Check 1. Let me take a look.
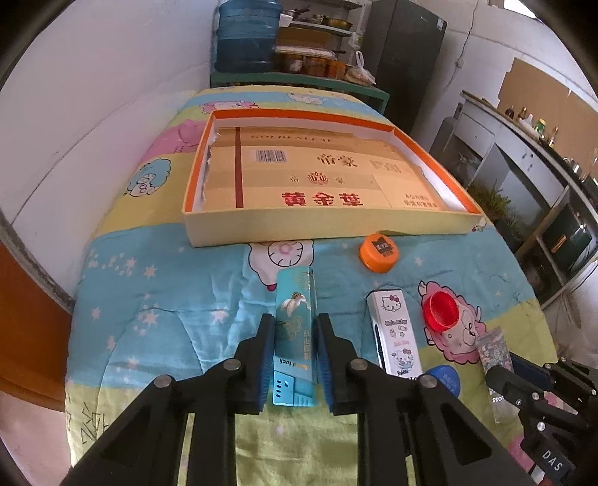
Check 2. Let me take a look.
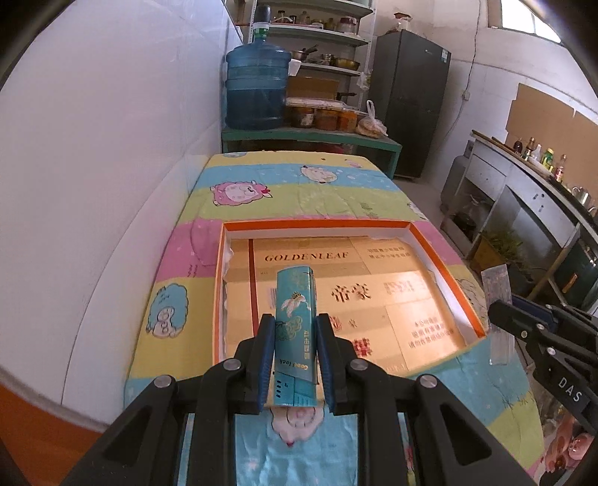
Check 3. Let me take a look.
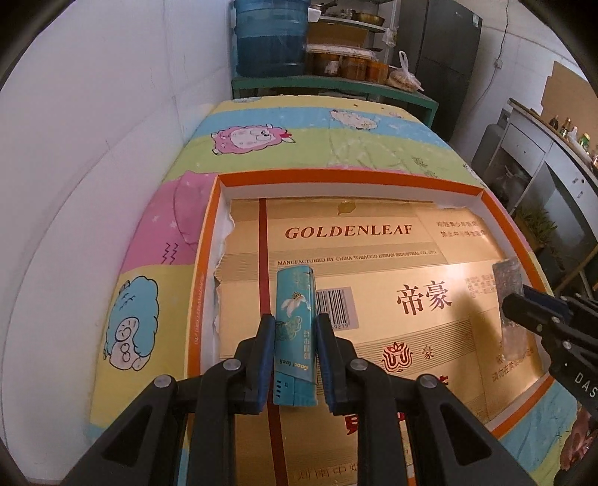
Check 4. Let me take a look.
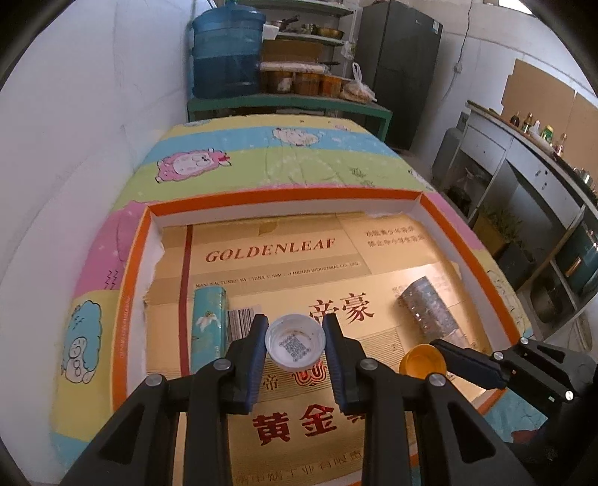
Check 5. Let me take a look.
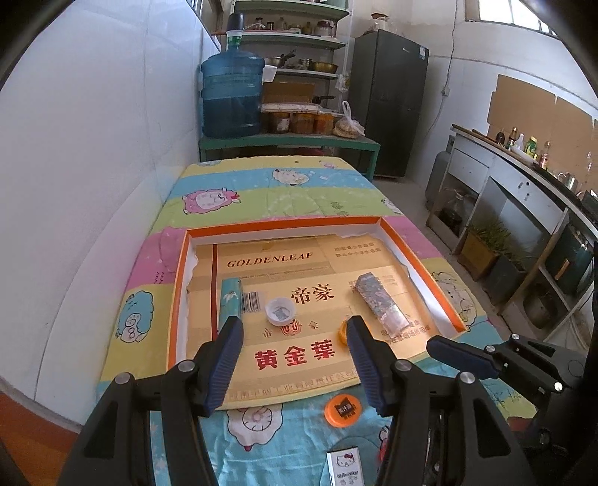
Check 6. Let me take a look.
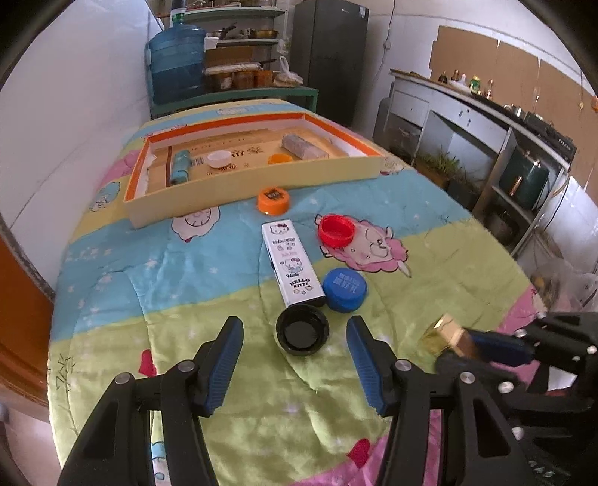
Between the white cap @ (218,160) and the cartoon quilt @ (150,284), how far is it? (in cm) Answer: 17.9 centimetres.
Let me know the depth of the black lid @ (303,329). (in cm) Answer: 13.1 centimetres.
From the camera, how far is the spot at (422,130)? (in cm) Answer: 105.8 centimetres.
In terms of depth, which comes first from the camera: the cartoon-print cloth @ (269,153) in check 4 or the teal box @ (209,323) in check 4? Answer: The teal box.
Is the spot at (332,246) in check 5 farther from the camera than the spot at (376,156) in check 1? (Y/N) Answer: Y.
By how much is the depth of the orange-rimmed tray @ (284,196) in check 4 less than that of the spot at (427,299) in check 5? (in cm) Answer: 5.3 centimetres.
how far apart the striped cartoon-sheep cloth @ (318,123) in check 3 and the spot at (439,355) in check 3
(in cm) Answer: 36.6 centimetres.
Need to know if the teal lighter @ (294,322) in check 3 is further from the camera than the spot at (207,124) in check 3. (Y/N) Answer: N.
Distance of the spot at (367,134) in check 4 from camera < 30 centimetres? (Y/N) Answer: N.
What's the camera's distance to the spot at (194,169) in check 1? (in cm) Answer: 16.0 centimetres.
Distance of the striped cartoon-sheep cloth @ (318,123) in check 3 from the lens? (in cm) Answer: 33.4 centimetres.
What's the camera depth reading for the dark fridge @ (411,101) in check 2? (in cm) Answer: 142.8 centimetres.
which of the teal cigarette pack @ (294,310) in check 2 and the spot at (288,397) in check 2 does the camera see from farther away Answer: The teal cigarette pack @ (294,310) in check 2.
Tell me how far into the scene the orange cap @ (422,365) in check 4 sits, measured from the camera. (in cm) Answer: 11.3 centimetres.
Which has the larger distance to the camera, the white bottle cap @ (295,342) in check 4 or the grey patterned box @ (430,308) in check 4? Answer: The grey patterned box.
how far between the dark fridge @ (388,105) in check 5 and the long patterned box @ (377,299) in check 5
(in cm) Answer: 202.6 centimetres.
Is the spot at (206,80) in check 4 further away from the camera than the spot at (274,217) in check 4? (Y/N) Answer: Y.
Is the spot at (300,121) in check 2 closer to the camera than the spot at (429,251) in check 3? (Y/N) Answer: N.
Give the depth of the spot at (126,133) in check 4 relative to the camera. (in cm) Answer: 25.0 centimetres.
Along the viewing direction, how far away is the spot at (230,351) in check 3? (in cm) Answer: 12.4 centimetres.
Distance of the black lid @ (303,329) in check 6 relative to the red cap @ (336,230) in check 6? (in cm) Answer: 9.7 centimetres.
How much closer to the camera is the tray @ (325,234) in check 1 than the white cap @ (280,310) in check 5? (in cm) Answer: 6.1 centimetres.
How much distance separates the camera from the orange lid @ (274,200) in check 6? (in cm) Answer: 20.2 centimetres.
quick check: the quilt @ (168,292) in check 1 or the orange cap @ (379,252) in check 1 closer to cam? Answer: The quilt.
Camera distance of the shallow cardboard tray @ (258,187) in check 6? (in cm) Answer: 21.6 centimetres.
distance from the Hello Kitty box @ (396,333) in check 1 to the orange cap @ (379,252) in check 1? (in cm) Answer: 6.1 centimetres.
